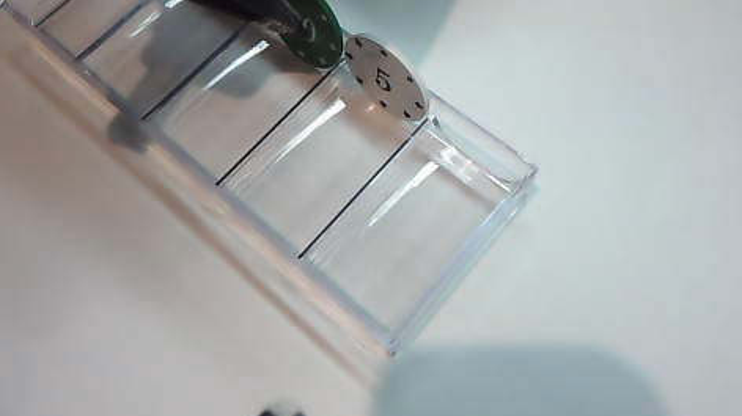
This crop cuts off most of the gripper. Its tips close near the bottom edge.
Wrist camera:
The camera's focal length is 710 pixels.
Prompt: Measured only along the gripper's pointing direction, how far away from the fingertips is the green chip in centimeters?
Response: 18.4 centimetres

